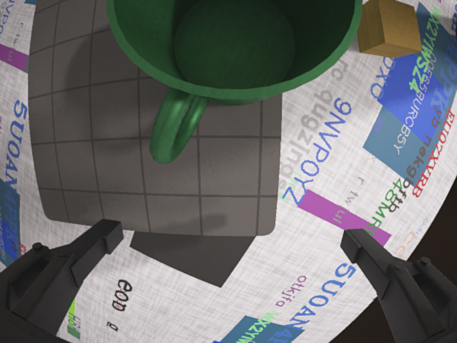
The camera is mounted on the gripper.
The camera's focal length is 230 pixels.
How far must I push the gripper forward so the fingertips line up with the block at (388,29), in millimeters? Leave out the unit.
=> 39
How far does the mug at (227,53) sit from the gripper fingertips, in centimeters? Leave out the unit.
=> 11.9
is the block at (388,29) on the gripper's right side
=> Yes.
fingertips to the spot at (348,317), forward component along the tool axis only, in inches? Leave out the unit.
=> 3.1
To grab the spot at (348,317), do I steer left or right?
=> right
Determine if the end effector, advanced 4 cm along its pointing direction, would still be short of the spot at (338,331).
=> Yes.
